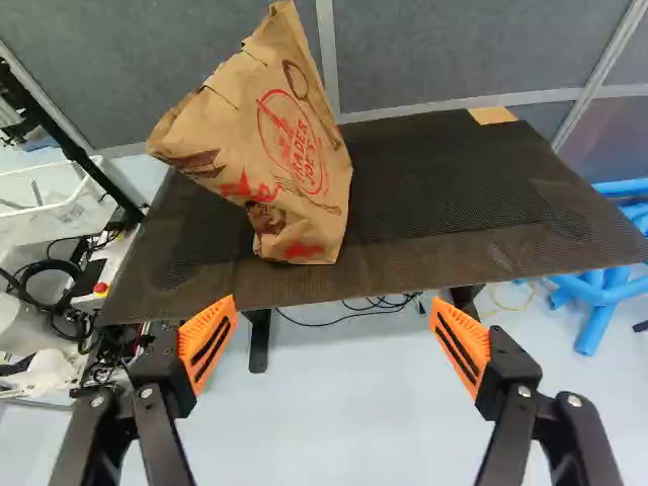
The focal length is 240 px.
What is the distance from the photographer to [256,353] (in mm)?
1005

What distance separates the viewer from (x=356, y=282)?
46.2 centimetres

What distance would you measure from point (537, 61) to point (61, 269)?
1.61 m

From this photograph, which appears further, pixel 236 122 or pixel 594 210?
pixel 594 210

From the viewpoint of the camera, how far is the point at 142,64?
660mm

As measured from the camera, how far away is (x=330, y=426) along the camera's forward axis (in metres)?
0.86

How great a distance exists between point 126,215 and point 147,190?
0.30 metres

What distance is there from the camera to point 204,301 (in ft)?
1.53

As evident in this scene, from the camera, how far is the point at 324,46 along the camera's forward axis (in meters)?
0.67

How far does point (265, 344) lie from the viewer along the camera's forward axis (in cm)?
103.4

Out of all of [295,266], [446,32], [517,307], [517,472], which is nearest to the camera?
[517,472]

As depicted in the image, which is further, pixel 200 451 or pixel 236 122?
pixel 200 451

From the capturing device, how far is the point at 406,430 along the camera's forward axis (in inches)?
32.89

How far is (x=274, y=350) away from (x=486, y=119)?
3.770 ft

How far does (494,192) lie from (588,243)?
7.92 inches

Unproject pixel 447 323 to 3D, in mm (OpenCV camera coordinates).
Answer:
(73, 46, 155)

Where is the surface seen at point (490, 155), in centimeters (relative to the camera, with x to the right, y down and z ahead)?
(42.2, -26.0, 64.4)

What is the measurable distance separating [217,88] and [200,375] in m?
0.34

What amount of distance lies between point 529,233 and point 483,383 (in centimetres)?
50.9

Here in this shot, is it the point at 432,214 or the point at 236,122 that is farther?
the point at 432,214

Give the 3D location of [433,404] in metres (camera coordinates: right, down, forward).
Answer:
(0.366, 0.556, 0.872)

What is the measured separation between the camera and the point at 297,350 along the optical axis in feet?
3.37

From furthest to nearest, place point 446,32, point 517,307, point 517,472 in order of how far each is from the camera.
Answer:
point 517,307 > point 446,32 > point 517,472
